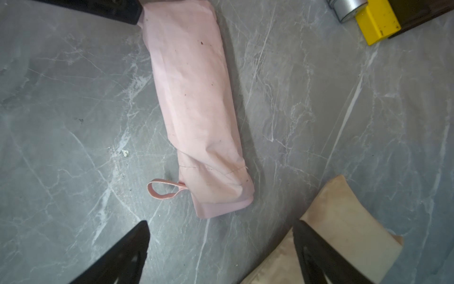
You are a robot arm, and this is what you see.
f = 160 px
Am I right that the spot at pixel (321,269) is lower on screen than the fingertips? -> Yes.
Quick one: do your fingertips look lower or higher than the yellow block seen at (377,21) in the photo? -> In the photo, the fingertips appear lower than the yellow block seen at (377,21).
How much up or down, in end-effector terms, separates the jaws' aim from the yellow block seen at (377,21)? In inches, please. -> Around 4.7 inches up, I think.
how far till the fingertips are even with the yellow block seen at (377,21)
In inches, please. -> About 6.1 inches along the axis.
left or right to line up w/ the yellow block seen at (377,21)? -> Right!
